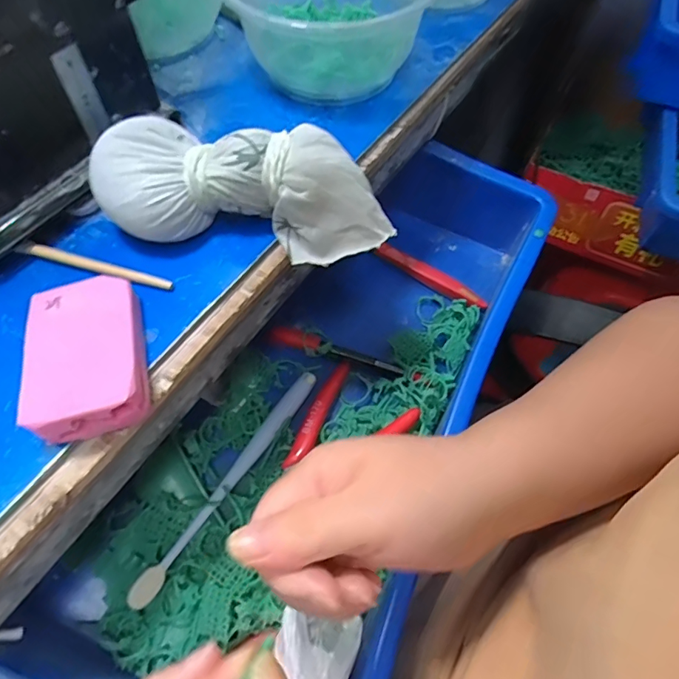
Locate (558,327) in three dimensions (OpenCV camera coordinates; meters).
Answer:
(0.183, -0.010, 0.399)

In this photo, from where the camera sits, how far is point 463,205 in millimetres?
411

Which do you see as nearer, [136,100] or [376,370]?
[136,100]

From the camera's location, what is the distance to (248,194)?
235mm

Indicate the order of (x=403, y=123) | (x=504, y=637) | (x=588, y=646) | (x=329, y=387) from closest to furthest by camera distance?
(x=588, y=646) → (x=504, y=637) → (x=403, y=123) → (x=329, y=387)

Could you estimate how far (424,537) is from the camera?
0.582 ft

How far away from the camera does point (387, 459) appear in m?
0.19

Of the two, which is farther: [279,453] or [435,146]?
[435,146]

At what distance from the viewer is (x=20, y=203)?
0.25 metres

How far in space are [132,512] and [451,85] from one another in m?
0.37

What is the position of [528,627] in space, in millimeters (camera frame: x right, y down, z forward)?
(82, 125, 207)

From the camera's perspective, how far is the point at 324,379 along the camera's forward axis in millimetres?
371

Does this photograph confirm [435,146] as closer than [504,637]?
No

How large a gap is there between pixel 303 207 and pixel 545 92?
2.252 feet

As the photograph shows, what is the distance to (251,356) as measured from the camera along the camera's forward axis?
0.37m

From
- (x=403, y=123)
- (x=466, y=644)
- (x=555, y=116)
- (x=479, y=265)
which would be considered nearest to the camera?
(x=466, y=644)

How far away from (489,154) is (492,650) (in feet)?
2.94

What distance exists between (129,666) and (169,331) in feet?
0.66

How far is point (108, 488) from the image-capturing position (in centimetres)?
23.1

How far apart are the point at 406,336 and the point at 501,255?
0.12 m

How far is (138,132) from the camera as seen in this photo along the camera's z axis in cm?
22.7

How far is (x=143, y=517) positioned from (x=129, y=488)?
2.4cm

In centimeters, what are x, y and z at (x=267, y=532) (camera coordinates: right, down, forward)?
(-2.6, 7.1, 17.4)
